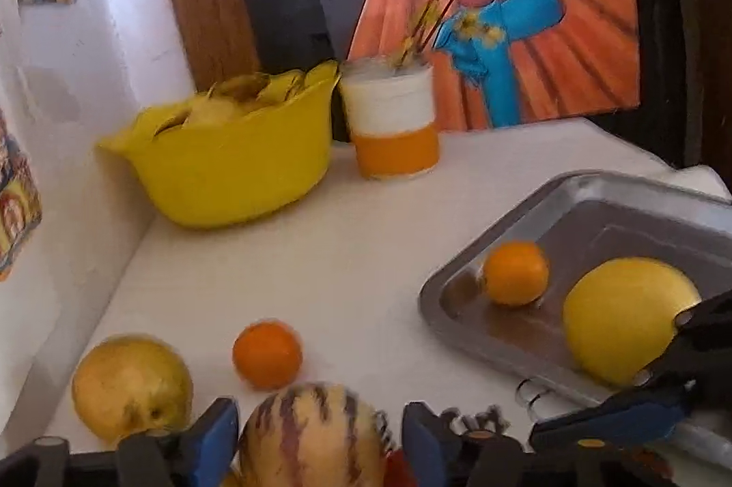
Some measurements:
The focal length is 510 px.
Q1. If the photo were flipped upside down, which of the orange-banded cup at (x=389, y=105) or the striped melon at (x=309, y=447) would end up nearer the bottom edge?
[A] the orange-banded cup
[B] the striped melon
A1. A

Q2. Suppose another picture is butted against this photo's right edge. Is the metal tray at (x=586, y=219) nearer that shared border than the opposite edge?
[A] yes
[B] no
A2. A

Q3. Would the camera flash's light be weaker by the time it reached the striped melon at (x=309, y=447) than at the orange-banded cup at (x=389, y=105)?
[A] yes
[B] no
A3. B

